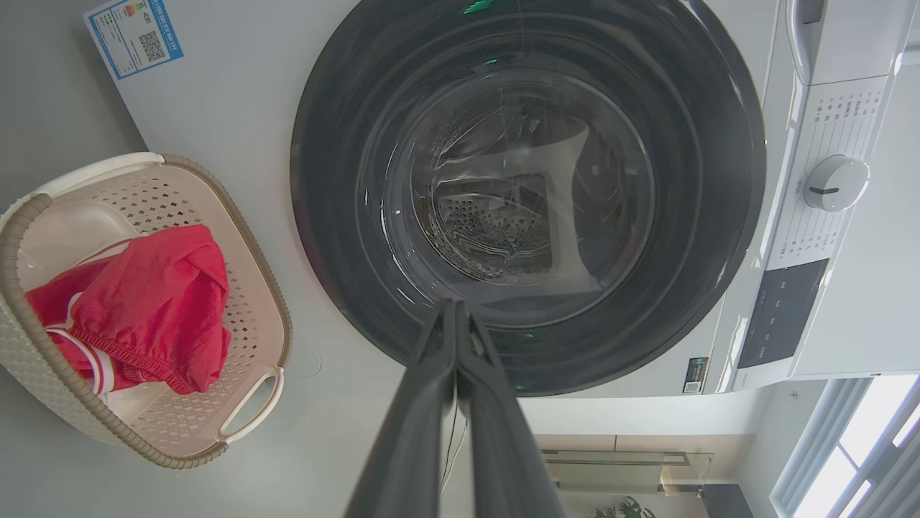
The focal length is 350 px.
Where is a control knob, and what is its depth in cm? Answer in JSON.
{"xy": [834, 184], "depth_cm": 31.5}
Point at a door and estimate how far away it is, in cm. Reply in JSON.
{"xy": [346, 144], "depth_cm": 35.1}
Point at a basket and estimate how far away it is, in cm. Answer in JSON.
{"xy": [252, 288], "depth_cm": 44.3}
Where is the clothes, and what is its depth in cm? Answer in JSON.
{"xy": [152, 296], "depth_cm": 29.1}
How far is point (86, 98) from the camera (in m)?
0.377
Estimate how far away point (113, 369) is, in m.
0.315
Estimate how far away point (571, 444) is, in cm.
346.7
